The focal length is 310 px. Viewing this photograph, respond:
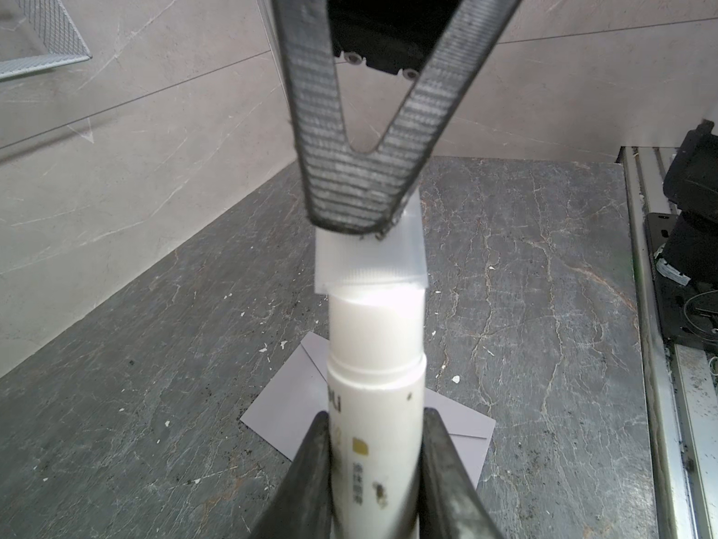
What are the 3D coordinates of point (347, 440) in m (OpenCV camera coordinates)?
(-0.002, 0.038, 0.075)

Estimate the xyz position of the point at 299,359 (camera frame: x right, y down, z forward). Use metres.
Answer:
(-0.066, 0.094, 0.357)

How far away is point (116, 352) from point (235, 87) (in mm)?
537

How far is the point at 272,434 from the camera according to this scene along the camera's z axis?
304 millimetres

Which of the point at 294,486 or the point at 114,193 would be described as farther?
the point at 114,193

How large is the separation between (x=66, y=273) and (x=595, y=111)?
917 mm

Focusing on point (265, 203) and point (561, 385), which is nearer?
point (561, 385)

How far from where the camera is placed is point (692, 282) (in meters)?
0.296

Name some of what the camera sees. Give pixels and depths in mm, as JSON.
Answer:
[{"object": "glue stick", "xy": [376, 392], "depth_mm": 69}]

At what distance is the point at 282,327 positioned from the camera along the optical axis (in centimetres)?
40.0

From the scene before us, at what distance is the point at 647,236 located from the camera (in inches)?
14.36

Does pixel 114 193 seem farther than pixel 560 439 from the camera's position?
Yes

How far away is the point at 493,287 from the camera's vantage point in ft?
1.210

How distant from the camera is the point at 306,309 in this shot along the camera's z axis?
0.414 m

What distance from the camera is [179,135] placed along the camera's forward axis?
605 millimetres

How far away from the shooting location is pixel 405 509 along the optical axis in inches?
3.11

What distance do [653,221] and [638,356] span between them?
0.204 metres

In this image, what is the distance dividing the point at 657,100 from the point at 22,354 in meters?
1.046
